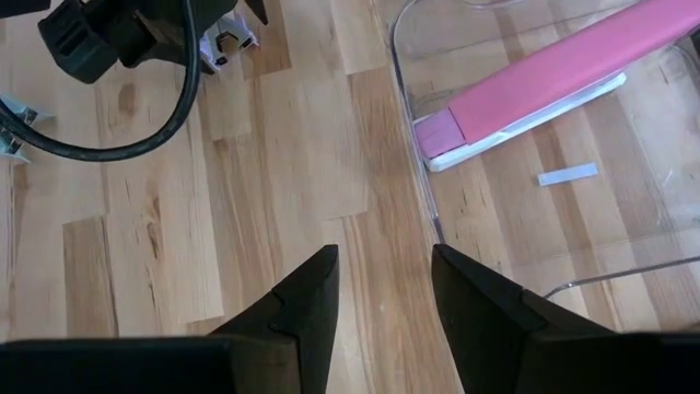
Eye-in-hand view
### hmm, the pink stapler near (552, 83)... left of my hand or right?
Relative to the end effector, the pink stapler near (552, 83) falls on the right.

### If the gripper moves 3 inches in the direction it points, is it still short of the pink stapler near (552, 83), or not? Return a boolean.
true

